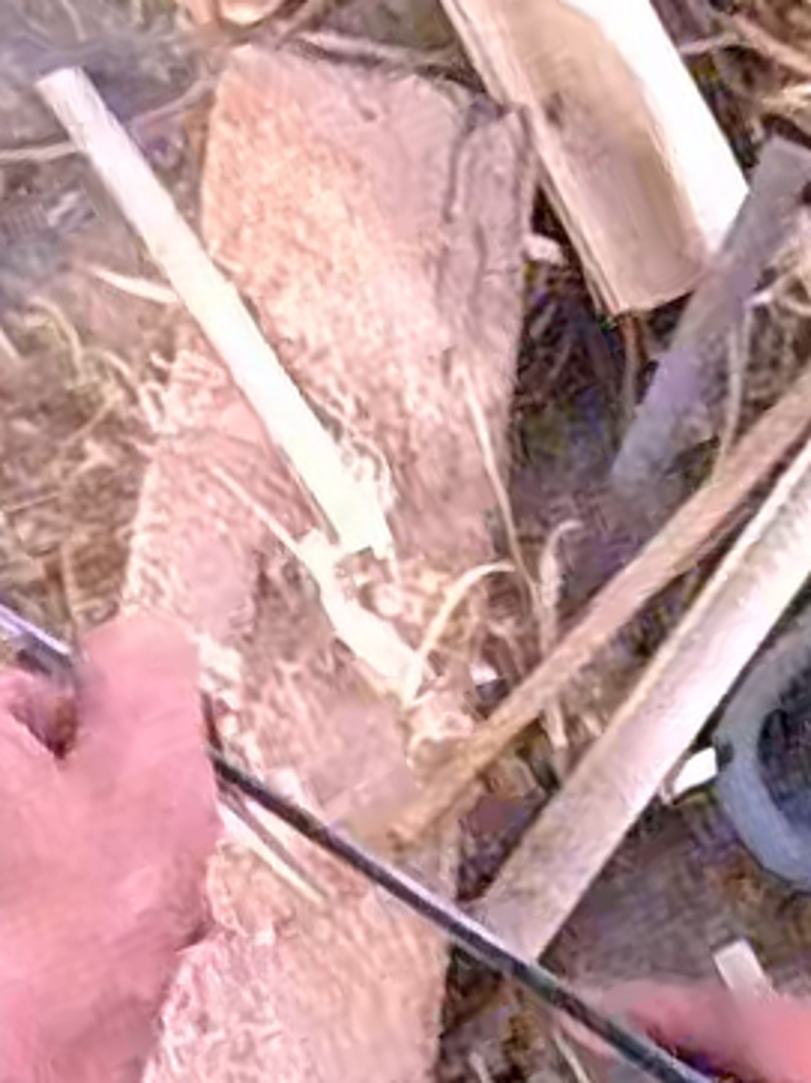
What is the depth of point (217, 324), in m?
0.63
